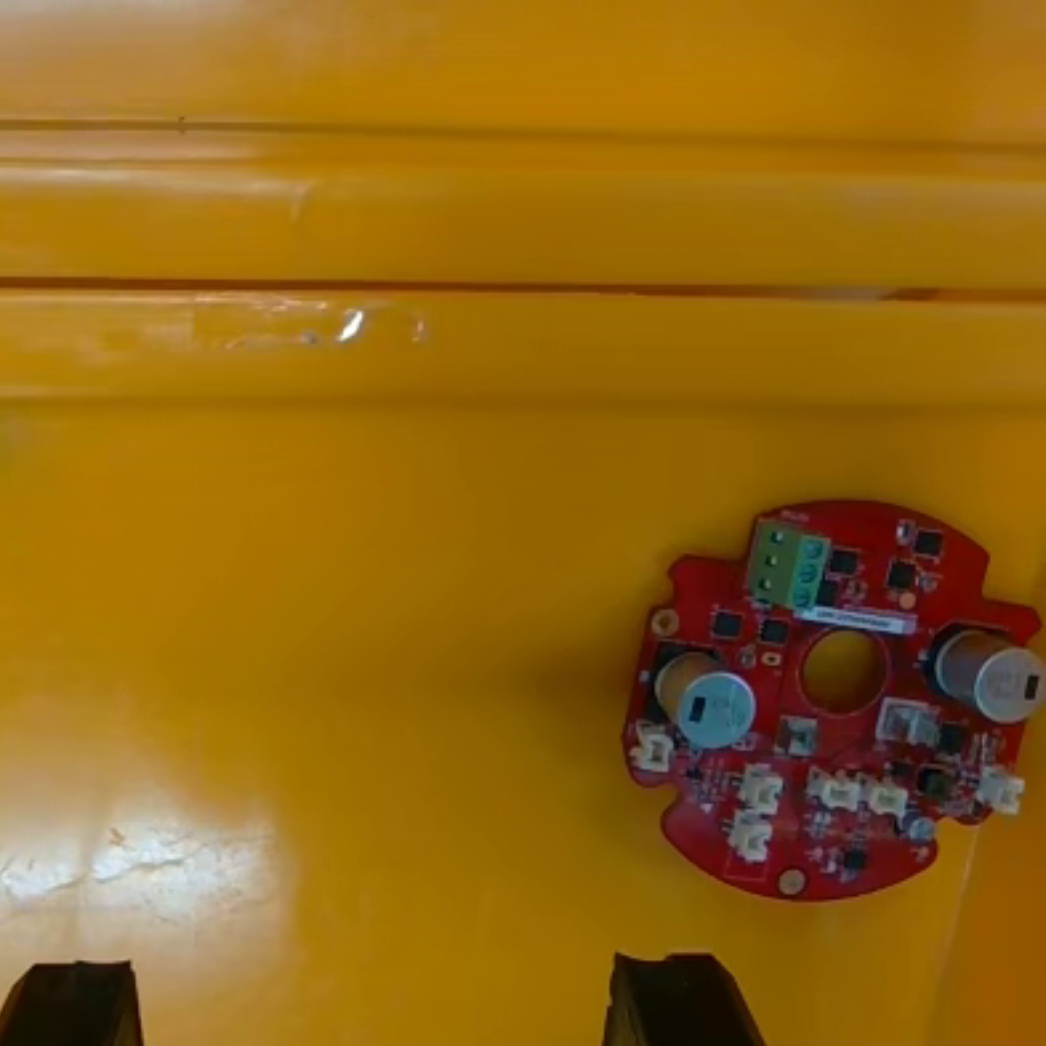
How wide is the green terminal block where the fingers would close on it? [centimeters] Number only.

1.4

From the green terminal block at [781, 562], how far is the yellow bin at [254, 320]? [centimeters] Number only.

13.1

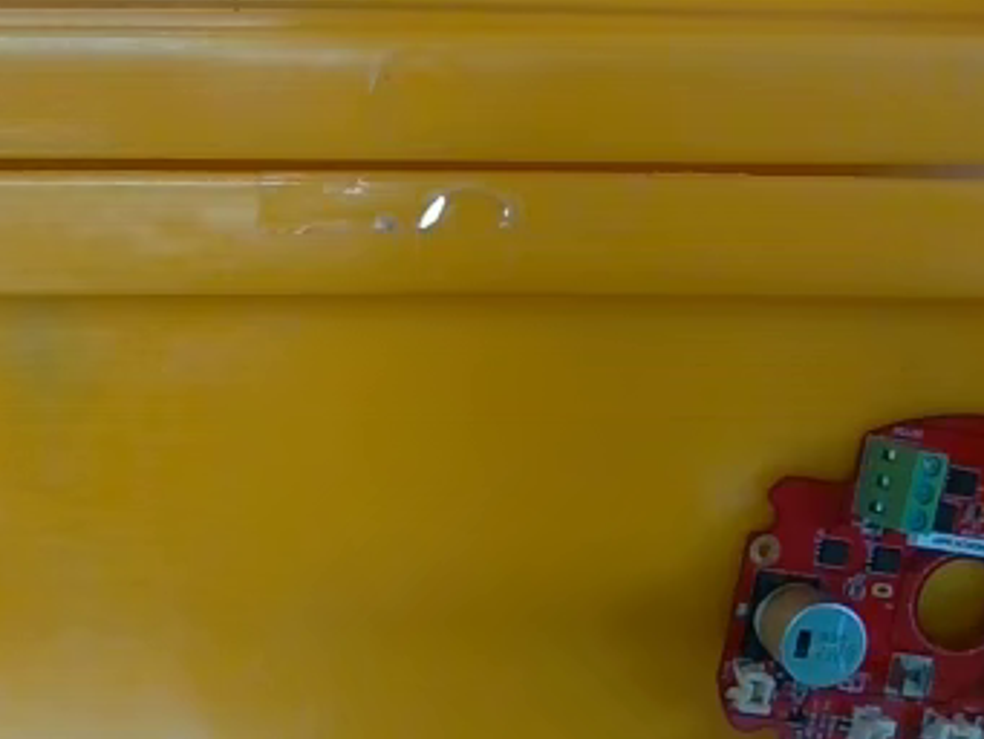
From the green terminal block at [901, 486], how far is the yellow bin at [287, 264]? [centimeters] Number only.

13.6

